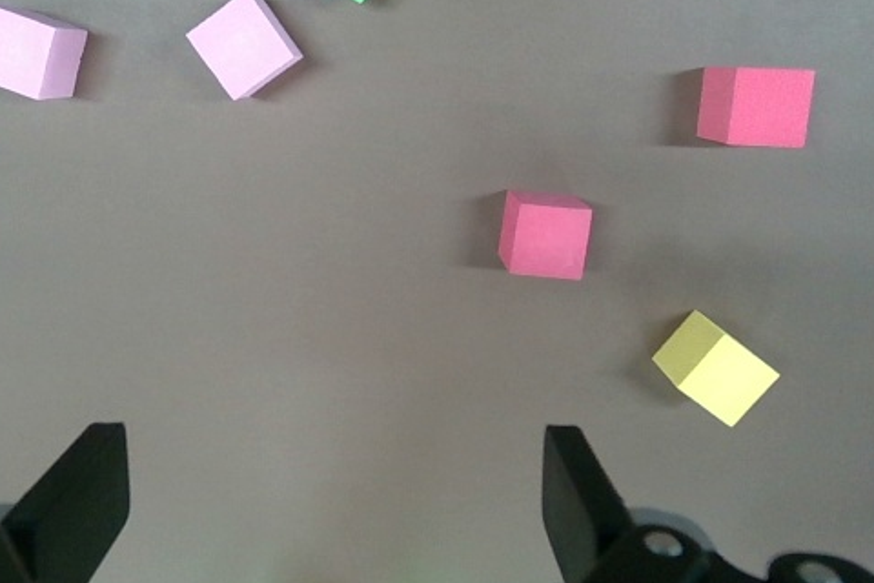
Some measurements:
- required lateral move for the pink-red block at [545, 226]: right
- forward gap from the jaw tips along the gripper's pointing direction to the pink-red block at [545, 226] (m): 0.41
